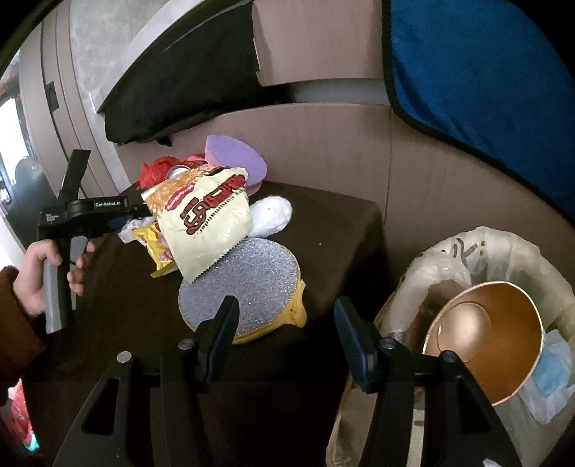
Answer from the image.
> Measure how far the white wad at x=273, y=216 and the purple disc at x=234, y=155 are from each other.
Around 13.2cm, point to point.
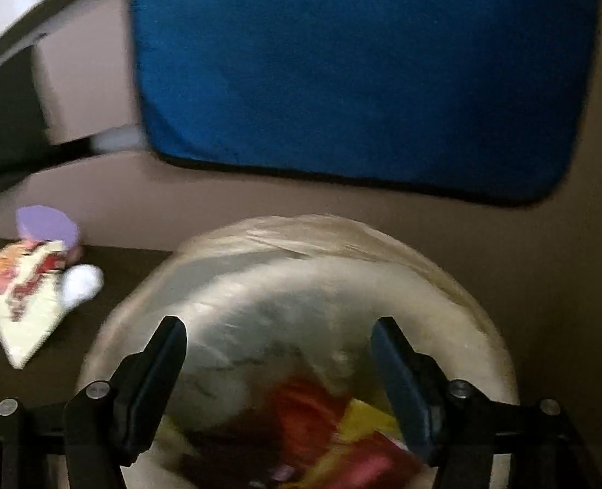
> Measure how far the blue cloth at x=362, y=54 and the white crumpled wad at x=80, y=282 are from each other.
Around 32.1cm, point to point.
